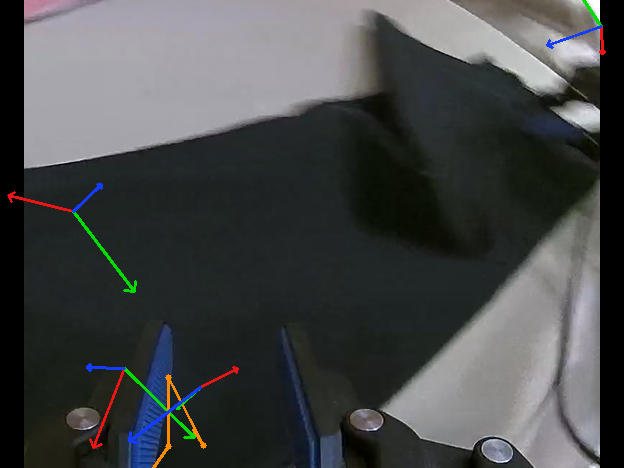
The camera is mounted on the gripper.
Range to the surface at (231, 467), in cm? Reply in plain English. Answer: About 18.9 centimetres from the camera.
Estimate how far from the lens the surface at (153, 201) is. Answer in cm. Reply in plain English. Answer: About 26.5 centimetres.
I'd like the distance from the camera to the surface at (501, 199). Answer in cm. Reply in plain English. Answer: 34.4 centimetres from the camera.
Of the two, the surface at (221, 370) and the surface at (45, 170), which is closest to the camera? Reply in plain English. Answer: The surface at (221, 370) is closer.
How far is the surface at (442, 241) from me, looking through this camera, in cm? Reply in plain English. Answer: Close to 30.2 centimetres.
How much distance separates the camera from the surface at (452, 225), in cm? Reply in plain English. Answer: Looks like 31.3 centimetres.
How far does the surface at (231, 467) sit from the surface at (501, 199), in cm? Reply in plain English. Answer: Around 28.3 centimetres.
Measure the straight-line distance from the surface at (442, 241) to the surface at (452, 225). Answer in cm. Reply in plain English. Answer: I get 1.9 centimetres.
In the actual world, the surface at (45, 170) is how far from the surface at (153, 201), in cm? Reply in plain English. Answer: The distance is about 7.8 centimetres.
